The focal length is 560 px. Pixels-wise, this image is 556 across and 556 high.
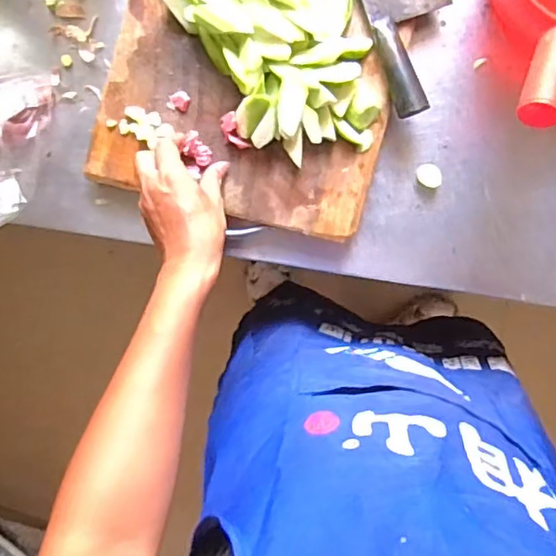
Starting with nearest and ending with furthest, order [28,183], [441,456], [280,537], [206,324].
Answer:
[280,537] → [441,456] → [28,183] → [206,324]

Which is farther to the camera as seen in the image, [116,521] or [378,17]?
[378,17]

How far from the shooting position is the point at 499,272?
636mm

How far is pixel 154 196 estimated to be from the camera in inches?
20.64

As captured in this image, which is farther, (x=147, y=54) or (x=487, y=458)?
(x=147, y=54)

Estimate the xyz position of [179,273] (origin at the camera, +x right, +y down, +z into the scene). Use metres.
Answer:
(-0.092, -0.006, 0.511)

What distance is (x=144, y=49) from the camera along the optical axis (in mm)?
593

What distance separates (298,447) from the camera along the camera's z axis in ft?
1.416

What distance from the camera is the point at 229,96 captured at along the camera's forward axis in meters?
0.603

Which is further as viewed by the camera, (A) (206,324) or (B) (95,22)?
(A) (206,324)

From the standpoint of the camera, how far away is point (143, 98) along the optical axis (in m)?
0.599

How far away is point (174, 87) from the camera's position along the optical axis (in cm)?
60.0

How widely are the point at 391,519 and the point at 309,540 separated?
49 mm

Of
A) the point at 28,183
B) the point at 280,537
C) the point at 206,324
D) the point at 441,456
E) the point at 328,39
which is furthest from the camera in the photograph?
the point at 206,324

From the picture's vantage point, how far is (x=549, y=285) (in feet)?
2.062

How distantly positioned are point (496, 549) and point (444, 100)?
451mm

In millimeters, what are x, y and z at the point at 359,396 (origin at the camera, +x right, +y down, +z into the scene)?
(69, 100, 508)

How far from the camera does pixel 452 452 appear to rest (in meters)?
0.423

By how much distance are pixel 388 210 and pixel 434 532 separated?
0.374m

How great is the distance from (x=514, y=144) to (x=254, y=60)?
29.7 centimetres

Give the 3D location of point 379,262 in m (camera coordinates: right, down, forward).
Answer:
(0.114, -0.021, 0.649)

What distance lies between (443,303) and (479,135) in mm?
794

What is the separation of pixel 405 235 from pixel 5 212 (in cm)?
45.5
